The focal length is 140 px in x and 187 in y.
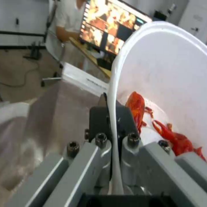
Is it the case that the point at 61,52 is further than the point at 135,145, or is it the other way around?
the point at 61,52

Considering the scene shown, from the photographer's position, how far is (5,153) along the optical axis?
0.299 meters

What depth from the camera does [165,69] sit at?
0.212 meters

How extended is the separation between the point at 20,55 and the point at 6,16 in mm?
512

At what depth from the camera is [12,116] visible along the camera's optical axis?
26.9 cm

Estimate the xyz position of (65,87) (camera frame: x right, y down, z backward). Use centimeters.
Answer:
(-9.5, -3.1, -34.1)

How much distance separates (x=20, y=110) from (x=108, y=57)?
120.6 centimetres

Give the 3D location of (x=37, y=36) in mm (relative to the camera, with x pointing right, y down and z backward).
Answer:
(-1330, -1011, -2745)

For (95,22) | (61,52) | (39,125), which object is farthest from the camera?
(61,52)

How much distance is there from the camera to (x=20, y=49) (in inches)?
103.33

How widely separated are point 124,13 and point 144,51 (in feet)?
3.905

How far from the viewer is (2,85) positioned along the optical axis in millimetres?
1828

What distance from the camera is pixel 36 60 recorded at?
2597mm

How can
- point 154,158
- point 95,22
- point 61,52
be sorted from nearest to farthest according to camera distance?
point 154,158, point 95,22, point 61,52

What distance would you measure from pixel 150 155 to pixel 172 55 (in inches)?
6.18

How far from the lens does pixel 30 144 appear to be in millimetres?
347

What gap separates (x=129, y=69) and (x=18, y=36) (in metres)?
2.929

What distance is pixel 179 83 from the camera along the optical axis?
218mm

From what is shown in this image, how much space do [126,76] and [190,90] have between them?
102 mm

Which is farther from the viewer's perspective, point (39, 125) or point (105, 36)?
point (105, 36)

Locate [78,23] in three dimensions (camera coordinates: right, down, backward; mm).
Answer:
(-343, -817, -1877)

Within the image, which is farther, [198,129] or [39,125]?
[39,125]

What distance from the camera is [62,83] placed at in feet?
1.113
